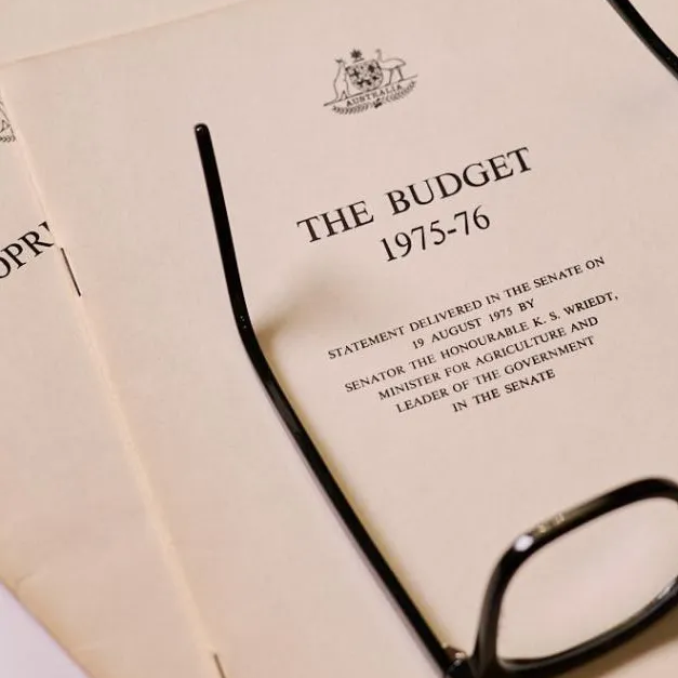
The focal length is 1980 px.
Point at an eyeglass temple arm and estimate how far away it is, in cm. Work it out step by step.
Position in the image: (294, 421)
Edge pixels: (196, 130), (442, 672)
Span in the image = √((442 - 196)² + (672 - 130)²) = 595 px
Physical span ≈ 13.2 cm
Depth = focal length × physical span / span in the image = 1980 × 13.2 / 595 = 43.9 cm
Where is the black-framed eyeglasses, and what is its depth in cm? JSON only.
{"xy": [645, 503], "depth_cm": 43.9}
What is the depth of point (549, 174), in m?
0.476
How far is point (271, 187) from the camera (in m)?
0.471
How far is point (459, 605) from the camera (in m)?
0.431
